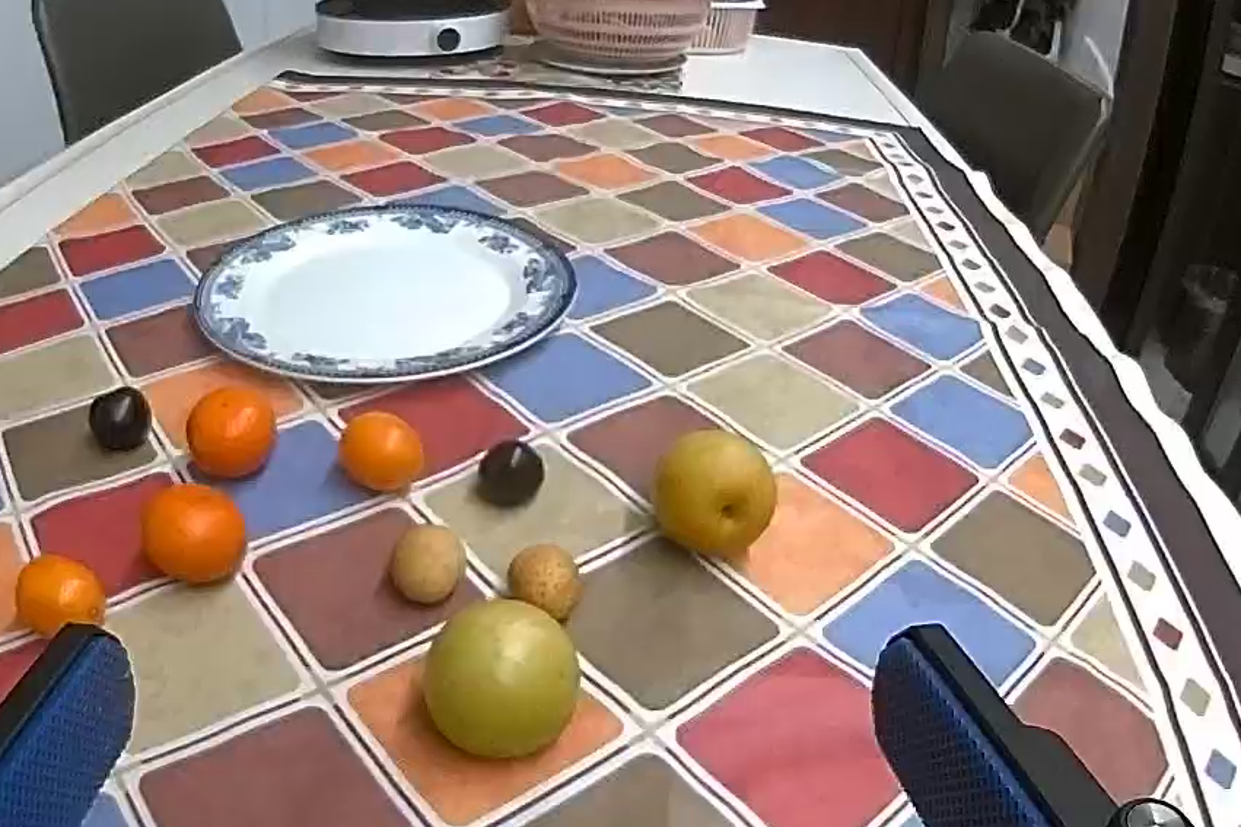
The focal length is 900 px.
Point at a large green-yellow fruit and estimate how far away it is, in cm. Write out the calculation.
Pixel: (502, 665)
Opposite edges: (423, 678), (579, 678)
Span in pixels = 579 - 423 = 156 px
Real span: about 4.6 cm
Depth = focal length * real span / span in pixels = 900 * 4.6 / 156 = 26.5 cm
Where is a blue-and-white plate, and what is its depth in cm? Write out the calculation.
Pixel: (356, 296)
Opposite edges: (194, 312), (573, 274)
Span in pixels = sqrt((573 - 194)^2 + (312 - 274)^2) = 381 px
Real span: about 21.6 cm
Depth = focal length * real span / span in pixels = 900 * 21.6 / 381 = 51.0 cm
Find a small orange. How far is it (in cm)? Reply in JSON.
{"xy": [56, 592], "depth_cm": 28.0}
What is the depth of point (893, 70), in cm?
243.7
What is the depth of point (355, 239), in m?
0.577
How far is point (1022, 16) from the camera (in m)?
1.877
